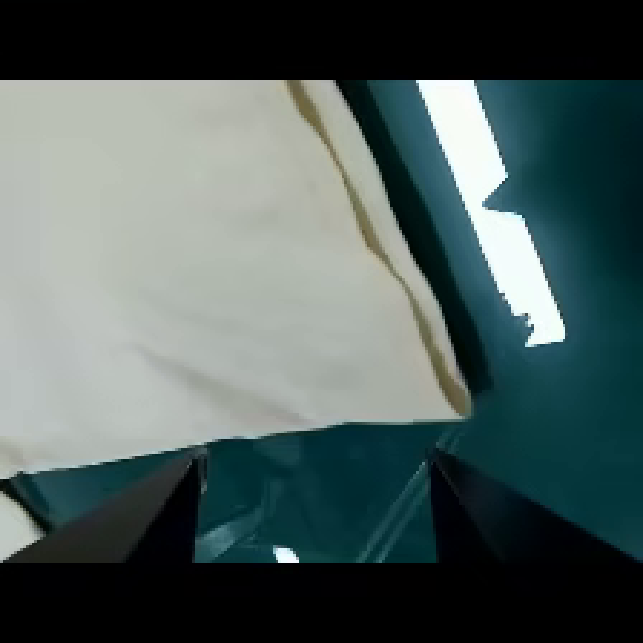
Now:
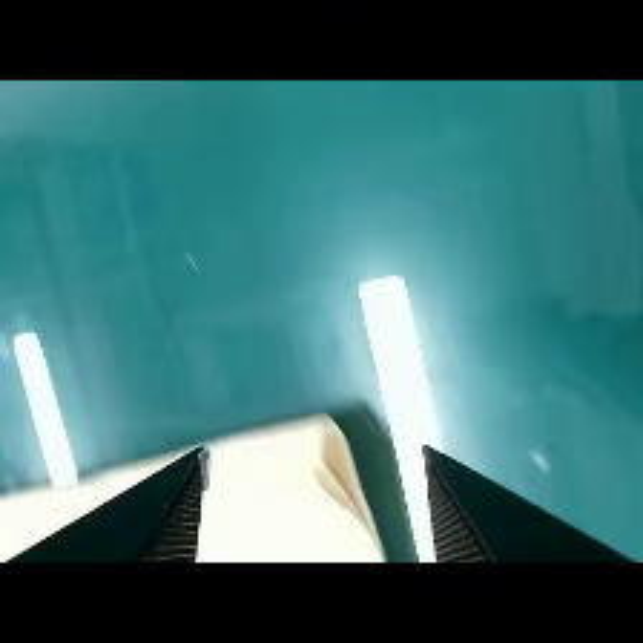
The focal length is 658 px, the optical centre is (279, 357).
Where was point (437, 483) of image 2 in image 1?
on the gripper
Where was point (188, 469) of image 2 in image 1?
on the gripper
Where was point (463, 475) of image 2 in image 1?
on the gripper
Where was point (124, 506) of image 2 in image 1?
on the gripper
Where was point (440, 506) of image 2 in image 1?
on the gripper
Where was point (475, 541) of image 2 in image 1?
on the gripper
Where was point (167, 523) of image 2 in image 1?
on the gripper
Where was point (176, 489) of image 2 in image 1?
on the gripper
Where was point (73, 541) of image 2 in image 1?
on the gripper
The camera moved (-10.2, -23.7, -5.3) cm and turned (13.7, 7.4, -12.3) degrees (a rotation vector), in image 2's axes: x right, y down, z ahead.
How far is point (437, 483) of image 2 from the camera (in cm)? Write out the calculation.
Match in image 1: it moves with the camera, so can't triangulate
Estimated depth ≈ 14.9 cm
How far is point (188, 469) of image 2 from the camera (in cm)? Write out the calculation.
Match in image 1: it moves with the camera, so can't triangulate
Estimated depth ≈ 15.0 cm
